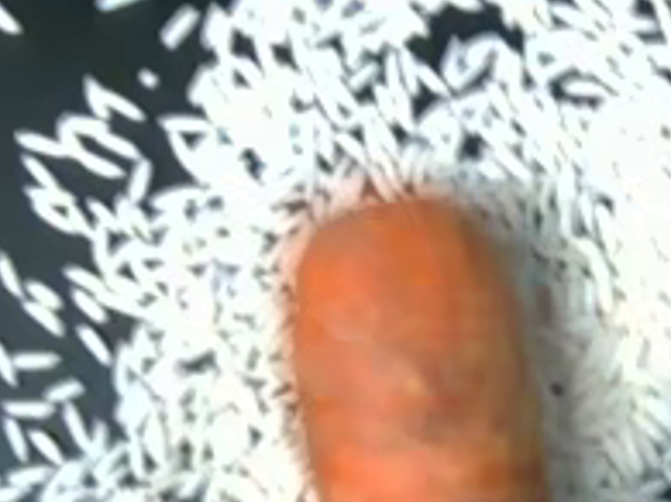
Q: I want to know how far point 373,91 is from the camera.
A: Approx. 15.8 cm
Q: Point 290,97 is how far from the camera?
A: Approx. 15.9 cm
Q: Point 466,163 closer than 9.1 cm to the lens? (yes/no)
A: No
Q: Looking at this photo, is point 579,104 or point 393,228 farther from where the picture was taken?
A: Point 579,104
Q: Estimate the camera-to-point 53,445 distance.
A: Approx. 15.1 cm
